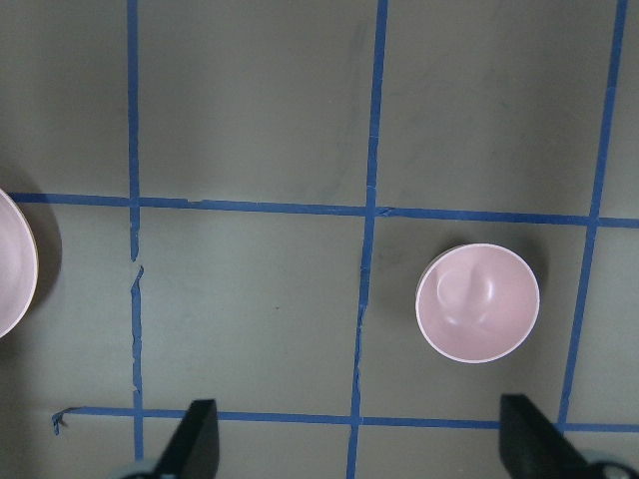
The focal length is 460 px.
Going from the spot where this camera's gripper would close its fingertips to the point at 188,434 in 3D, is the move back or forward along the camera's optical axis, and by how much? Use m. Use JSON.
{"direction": "back", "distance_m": 0.038}

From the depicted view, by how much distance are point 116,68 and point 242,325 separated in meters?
0.291

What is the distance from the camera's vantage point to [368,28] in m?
0.452

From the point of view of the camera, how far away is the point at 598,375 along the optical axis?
519mm

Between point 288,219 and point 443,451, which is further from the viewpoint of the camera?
point 443,451

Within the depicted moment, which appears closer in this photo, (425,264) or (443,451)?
(425,264)

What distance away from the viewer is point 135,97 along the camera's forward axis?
1.510ft

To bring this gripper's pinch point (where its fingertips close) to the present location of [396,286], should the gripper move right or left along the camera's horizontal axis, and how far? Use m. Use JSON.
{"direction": "right", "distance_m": 0.070}

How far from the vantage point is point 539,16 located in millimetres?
452

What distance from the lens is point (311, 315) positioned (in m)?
0.503

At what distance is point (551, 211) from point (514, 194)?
0.044 m

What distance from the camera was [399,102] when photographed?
46.5 centimetres

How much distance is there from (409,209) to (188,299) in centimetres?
25.5

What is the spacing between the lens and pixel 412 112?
46.6 cm

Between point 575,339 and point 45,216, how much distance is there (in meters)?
0.584

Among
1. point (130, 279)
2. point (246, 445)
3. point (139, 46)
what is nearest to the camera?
point (139, 46)

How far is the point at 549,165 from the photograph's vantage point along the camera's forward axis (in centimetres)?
47.7

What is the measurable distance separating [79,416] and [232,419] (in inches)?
6.75

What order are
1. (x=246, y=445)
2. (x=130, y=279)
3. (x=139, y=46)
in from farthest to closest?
(x=246, y=445) → (x=130, y=279) → (x=139, y=46)

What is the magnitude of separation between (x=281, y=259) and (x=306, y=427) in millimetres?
196

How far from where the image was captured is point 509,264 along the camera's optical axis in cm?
46.2

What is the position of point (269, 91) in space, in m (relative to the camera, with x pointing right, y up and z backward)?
(-0.051, 0.149, -0.461)

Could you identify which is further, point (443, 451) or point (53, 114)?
point (443, 451)

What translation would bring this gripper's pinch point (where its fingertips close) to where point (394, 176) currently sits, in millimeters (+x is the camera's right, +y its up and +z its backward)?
(64, 125, -317)

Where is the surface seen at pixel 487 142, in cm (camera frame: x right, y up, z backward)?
(17.0, 10.1, -47.3)

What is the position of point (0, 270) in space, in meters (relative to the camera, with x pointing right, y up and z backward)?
(-0.336, -0.031, -0.484)

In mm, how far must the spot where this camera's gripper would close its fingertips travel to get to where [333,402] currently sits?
381
